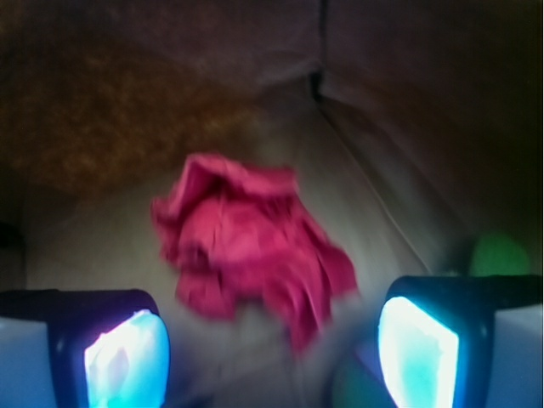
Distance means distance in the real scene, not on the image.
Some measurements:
The vector from the point at (327, 394) to the point at (372, 201) has a length of 7cm.
Going straight from the point at (217, 131) to the point at (23, 237) covers 9cm.
Of the point at (370, 328) and the point at (23, 237), the more remote from the camera is the point at (23, 237).
When the point at (217, 131) and the point at (340, 354) are compared by distance to the camera, the closer is the point at (340, 354).
